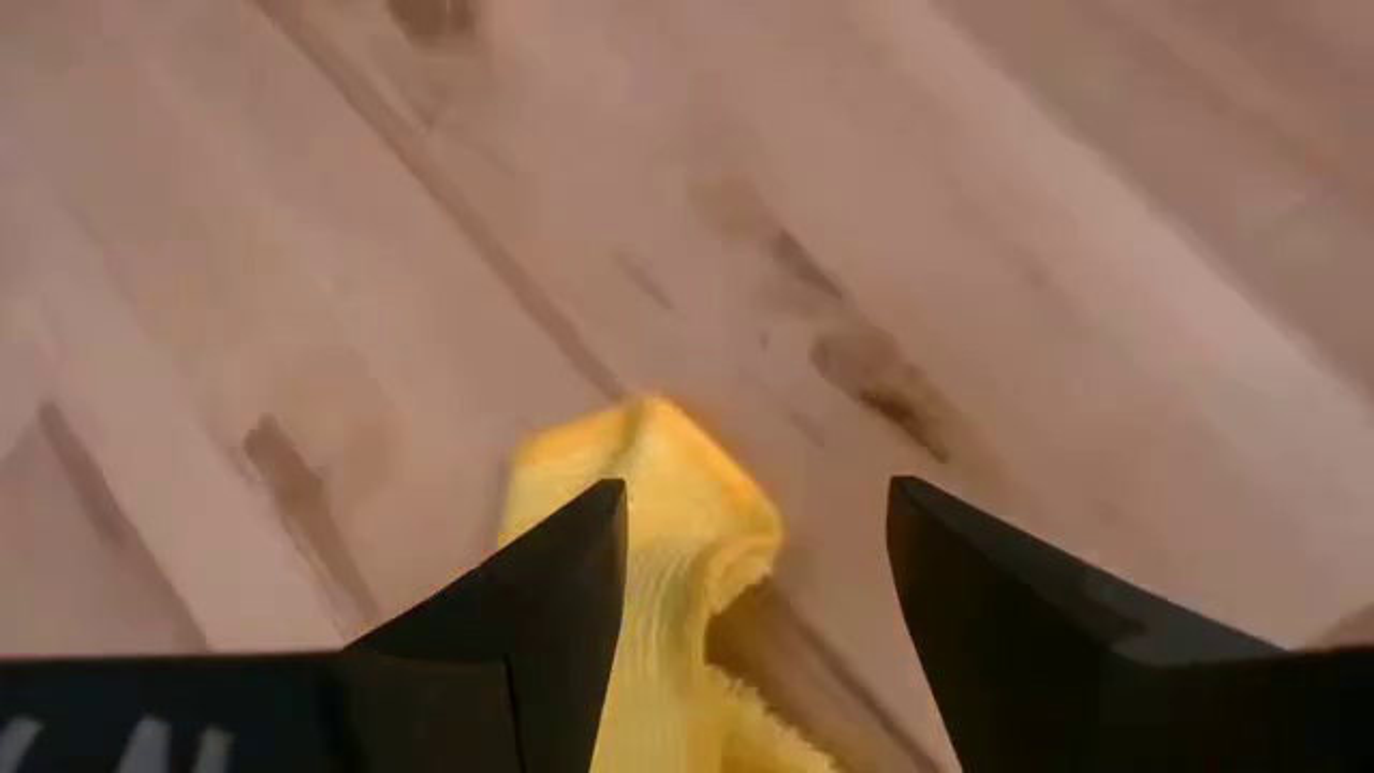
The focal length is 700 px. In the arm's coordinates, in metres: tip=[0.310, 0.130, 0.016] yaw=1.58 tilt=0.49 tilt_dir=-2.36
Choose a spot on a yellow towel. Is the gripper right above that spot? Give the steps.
Yellow towel: at (668, 570)
Spot straight below the gripper: (800, 486)
Error right in the picture: about -0.024 m
Error up in the picture: about -0.017 m
Picture right, in the arm's axes = (cos(yaw), sin(yaw)) = (cos(1.58), sin(1.58)) = (-0.009, 1.000)
Picture up, in the arm's axes = (-sin(yaw), cos(yaw)) = (-1.000, -0.009)
Move = error right * picture right + error up * picture up = -0.024 * (-0.009, 1.000) + (-0.017) * (-1.000, -0.009) = (0.017, -0.024) m
Target = tip + move = (0.310, 0.130) + (0.017, -0.024) = (0.327, 0.106) m
Distance to move = sqrt(0.017^2 + (-0.024)^2) = 0.029 m
Lined up (within 0.02 m)? 0.029 >= 0.02, so no
